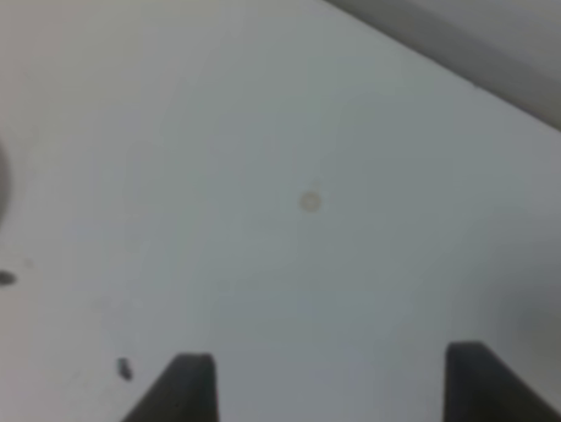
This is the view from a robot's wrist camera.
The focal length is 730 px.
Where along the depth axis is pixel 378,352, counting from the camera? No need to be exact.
The depth is 326mm.
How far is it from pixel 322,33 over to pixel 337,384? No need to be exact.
About 182mm.
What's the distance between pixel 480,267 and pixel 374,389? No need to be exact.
About 75mm.
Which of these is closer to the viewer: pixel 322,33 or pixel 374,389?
Pixel 374,389.
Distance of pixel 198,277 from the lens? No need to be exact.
That's 341mm.
